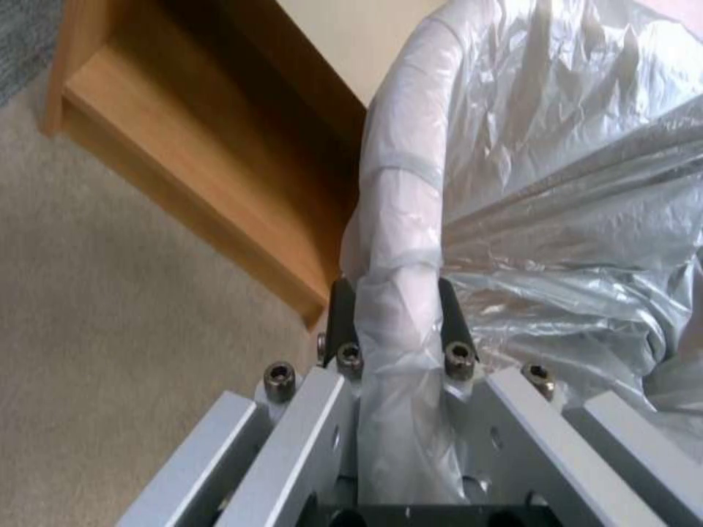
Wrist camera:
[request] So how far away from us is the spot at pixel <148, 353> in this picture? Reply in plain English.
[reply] The range from the camera to the spot at pixel <148, 353> is 38.8 centimetres.
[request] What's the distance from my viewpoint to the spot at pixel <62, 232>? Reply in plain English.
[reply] By my estimate, the spot at pixel <62, 232> is 37.0 centimetres from the camera.
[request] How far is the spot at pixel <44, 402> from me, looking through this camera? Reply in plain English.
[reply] Relative to the camera, the spot at pixel <44, 402> sits at a depth of 31.5 centimetres.
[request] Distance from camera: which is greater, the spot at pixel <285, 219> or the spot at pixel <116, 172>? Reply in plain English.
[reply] Out of the spot at pixel <285, 219> and the spot at pixel <116, 172>, the one further from the camera is the spot at pixel <285, 219>.
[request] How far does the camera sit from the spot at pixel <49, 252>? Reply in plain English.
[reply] The spot at pixel <49, 252> appears at a camera distance of 35.7 centimetres.
